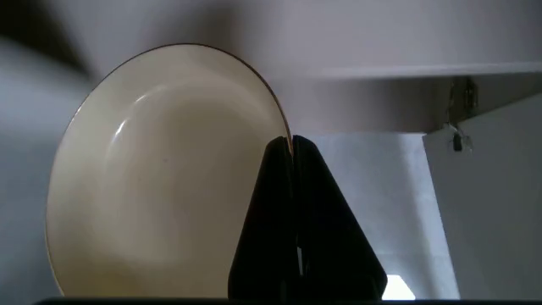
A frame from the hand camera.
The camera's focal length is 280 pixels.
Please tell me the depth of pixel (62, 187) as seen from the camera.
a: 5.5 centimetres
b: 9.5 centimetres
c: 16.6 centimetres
c
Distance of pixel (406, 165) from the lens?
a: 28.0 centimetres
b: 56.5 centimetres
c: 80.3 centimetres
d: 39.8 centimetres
b
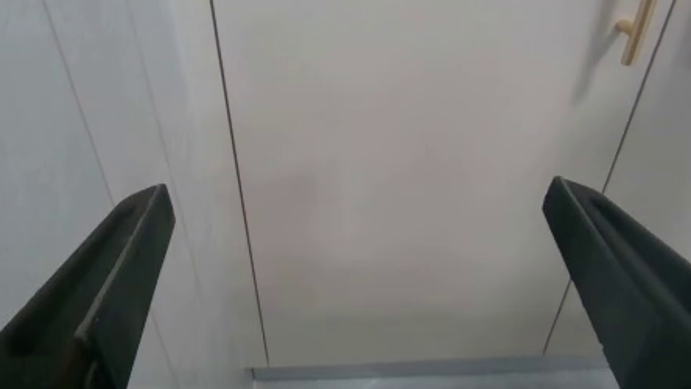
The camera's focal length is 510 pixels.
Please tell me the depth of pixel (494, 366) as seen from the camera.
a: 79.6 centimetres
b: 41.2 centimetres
a
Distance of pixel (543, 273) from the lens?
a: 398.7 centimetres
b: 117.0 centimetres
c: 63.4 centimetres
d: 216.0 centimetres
c
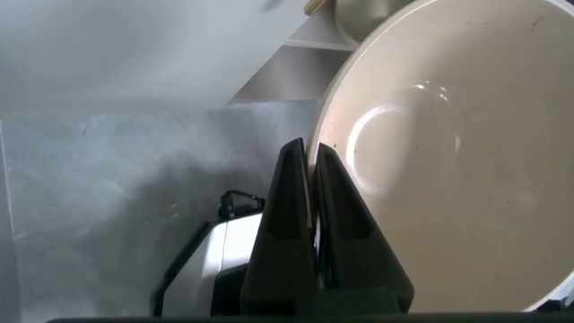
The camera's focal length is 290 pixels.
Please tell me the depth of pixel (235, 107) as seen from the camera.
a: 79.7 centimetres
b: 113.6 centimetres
a
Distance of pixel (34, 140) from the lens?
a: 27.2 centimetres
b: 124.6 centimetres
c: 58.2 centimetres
c
